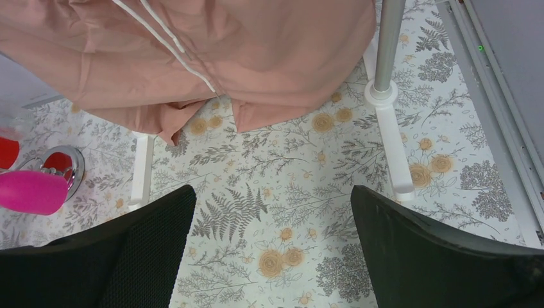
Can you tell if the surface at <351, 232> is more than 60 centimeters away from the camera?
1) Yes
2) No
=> 2) No
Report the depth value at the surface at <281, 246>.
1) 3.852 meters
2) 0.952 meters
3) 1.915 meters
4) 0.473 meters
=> 4) 0.473 meters
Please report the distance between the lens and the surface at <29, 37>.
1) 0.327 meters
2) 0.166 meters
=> 1) 0.327 meters
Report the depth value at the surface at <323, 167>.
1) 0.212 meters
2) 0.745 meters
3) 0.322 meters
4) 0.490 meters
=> 4) 0.490 meters
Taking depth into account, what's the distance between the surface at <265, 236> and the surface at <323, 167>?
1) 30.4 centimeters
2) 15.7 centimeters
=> 2) 15.7 centimeters
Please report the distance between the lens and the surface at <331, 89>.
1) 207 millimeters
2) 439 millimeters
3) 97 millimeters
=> 2) 439 millimeters
